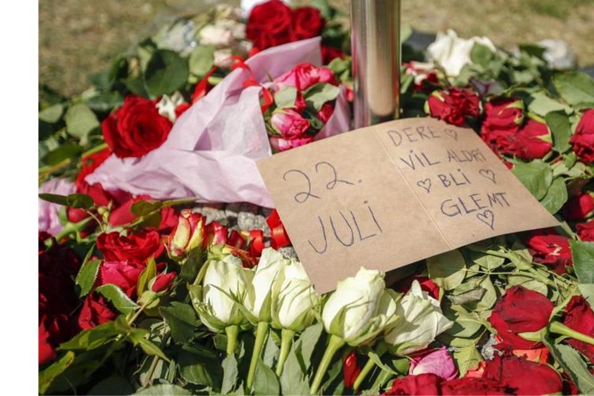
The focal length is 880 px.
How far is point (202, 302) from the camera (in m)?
0.59
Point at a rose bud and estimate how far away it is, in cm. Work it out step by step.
Position in the image: (359, 308)
Edges: (334, 334), (384, 280)
Size in pixels = √((384 − 334)² + (334 − 280)²) = 74 px
Physical size ≈ 4.7 cm
Distance = focal length × physical size / size in pixels = 880 × 4.7 / 74 = 55.9 cm
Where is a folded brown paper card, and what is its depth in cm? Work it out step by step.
Position in the image: (394, 196)
Edges: (276, 204), (524, 188)
Size in pixels = √((524 − 276)² + (204 − 188)²) = 249 px
Physical size ≈ 18.5 cm
Distance = focal length × physical size / size in pixels = 880 × 18.5 / 249 = 65.4 cm
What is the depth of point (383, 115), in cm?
71.7
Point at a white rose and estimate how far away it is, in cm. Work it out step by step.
Position in the image: (222, 294)
Edges: (212, 330), (233, 255)
Size in pixels = √((233 − 212)² + (330 − 255)²) = 78 px
Physical size ≈ 5.2 cm
Distance = focal length × physical size / size in pixels = 880 × 5.2 / 78 = 58.7 cm
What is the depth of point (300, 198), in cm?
64.3
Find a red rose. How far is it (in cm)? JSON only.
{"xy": [586, 326], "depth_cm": 62.1}
